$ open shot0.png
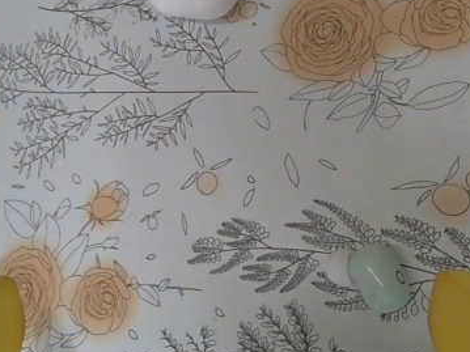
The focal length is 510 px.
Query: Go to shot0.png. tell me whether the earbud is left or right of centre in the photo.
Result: right
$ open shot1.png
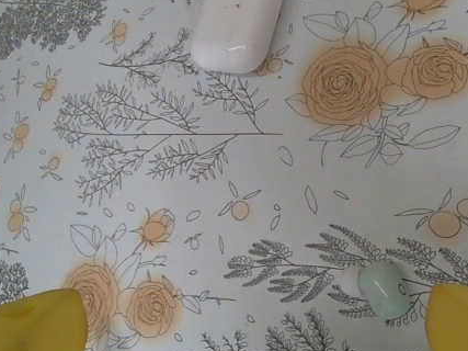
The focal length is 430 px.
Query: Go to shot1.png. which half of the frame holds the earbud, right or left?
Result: right
